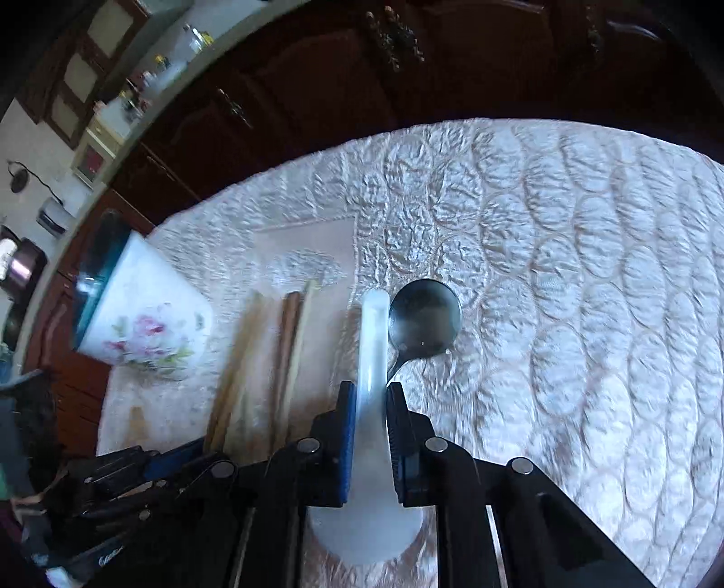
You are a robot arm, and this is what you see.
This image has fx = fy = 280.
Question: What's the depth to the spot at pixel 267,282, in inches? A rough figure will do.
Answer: 8 in.

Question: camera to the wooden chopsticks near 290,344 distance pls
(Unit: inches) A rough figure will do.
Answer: 7 in.

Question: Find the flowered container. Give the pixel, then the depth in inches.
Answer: 145,308, 6 in

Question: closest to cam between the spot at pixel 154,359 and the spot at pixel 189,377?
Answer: The spot at pixel 154,359.

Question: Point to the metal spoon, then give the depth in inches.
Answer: 426,317, 5 in

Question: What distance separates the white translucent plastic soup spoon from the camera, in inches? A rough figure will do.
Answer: 6 in.

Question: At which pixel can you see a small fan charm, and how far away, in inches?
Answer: Not found.

